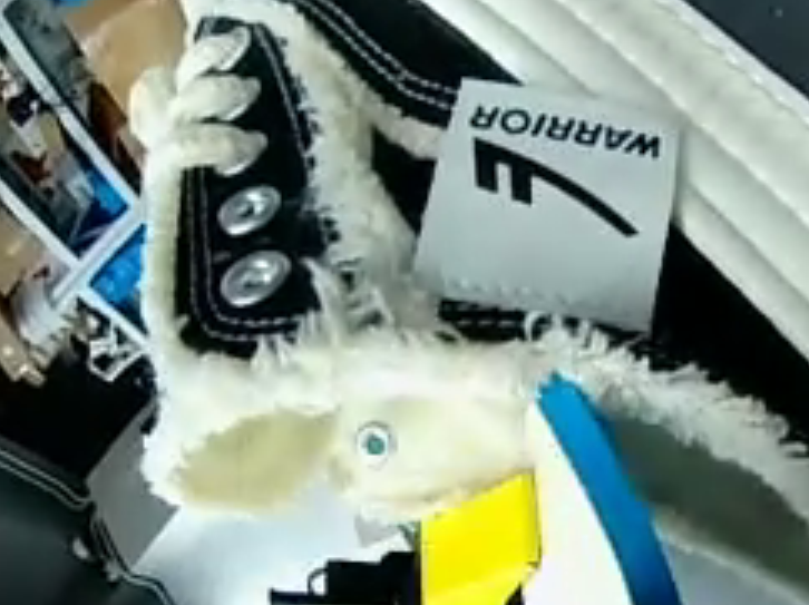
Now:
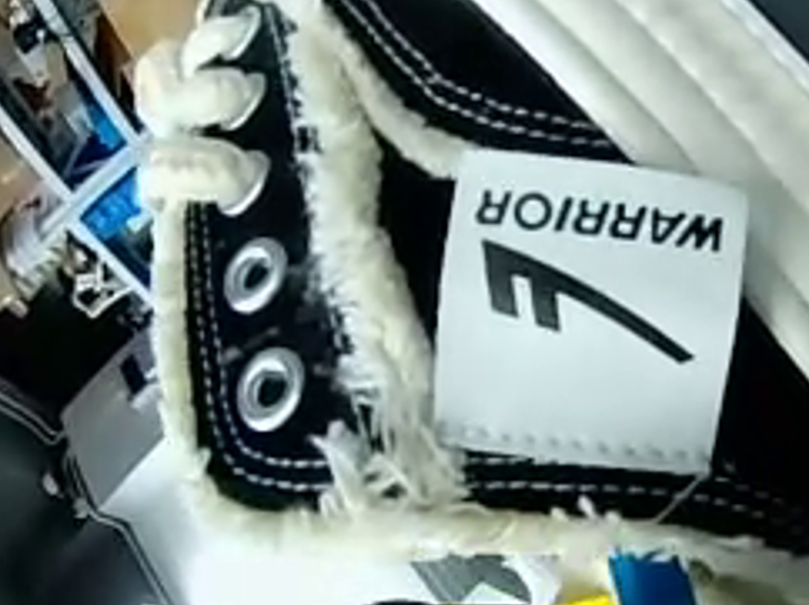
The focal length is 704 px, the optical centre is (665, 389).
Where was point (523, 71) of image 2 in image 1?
[472, 56]
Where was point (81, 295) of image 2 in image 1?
[97, 360]
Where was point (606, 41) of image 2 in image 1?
[540, 24]
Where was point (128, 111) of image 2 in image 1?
[127, 172]
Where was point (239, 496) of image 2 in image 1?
moved
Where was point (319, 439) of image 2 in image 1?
moved
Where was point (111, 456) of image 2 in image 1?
[139, 515]
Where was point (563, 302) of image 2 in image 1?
moved
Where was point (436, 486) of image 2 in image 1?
moved
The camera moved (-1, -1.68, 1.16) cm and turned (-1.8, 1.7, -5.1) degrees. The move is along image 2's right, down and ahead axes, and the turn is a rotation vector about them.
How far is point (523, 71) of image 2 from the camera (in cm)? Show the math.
Same point in image 1: (472, 56)
Lens distortion: too large to triangulate
Depth by eye ≈ 9.1 cm
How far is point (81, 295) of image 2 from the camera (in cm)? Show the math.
Same point in image 1: (97, 360)
Lens distortion: too large to triangulate
Depth by eye ≈ 233.2 cm
